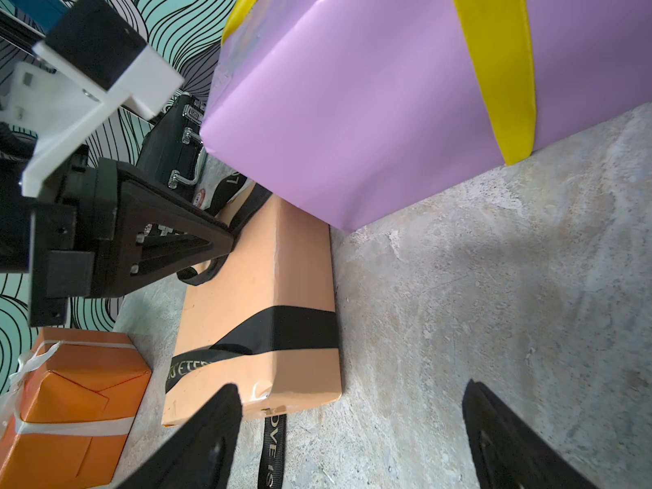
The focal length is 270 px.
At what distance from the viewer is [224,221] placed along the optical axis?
258 mm

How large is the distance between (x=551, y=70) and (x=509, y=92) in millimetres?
17

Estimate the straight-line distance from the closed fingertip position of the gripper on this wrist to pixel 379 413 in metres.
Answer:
0.095

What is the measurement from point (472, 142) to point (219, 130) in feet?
0.448

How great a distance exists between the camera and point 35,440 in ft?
1.109

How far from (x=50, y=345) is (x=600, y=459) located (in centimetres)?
57.3

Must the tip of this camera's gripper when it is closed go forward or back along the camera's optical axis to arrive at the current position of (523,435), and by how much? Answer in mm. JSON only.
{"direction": "back", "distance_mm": 29}

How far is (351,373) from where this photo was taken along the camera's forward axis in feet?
0.634

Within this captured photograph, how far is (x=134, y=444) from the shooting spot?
379mm

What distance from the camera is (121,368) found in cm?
39.5

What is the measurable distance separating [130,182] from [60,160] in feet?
0.123

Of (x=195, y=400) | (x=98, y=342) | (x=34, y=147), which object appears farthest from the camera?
(x=98, y=342)

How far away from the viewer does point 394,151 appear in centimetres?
15.4

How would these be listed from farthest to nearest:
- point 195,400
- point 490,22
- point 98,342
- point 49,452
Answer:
point 98,342 > point 49,452 > point 195,400 > point 490,22

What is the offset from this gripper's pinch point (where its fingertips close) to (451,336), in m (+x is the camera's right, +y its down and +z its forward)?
(0.067, 0.001, 0.063)

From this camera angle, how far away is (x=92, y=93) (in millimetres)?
139

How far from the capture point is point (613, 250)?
0.122 m

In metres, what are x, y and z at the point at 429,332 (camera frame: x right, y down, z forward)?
(0.065, 0.051, 0.167)

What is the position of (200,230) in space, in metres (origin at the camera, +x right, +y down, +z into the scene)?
(-0.092, -0.010, 0.211)

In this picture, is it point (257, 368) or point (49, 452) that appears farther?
point (49, 452)

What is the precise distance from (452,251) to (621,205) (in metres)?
0.082

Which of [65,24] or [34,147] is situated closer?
[65,24]

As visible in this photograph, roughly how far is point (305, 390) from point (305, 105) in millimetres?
150

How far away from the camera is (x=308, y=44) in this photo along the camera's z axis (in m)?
0.112

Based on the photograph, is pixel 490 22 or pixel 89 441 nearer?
pixel 490 22

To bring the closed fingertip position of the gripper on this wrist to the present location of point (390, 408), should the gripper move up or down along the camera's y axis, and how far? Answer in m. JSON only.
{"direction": "down", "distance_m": 0.045}

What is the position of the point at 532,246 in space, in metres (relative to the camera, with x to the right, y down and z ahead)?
(0.115, 0.001, 0.144)
